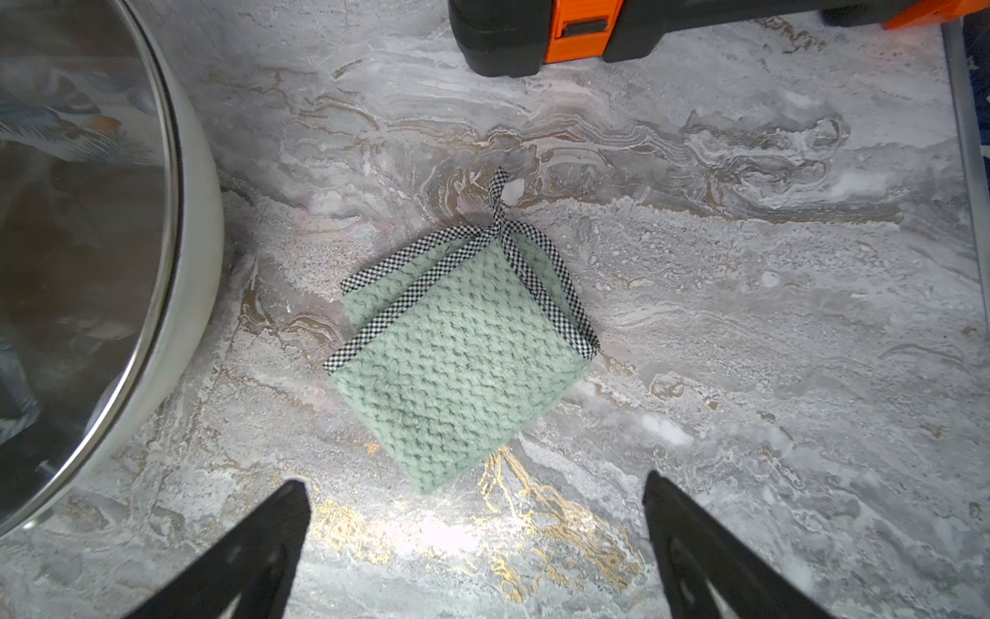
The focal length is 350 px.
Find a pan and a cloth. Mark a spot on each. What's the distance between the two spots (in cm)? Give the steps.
Pan: at (201, 252), depth: about 18.7 cm
Cloth: at (460, 370), depth: about 21.7 cm
Gap across the image: about 15.2 cm
Depth gap = 21.7 - 18.7 = 3.0 cm
Distance = sqrt(gap across the image^2 + depth gap^2) = sqrt(15.2^2 + 3.0^2) = 15.5 cm
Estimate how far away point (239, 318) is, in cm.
24.1
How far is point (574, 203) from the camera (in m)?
0.237
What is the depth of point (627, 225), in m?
0.234
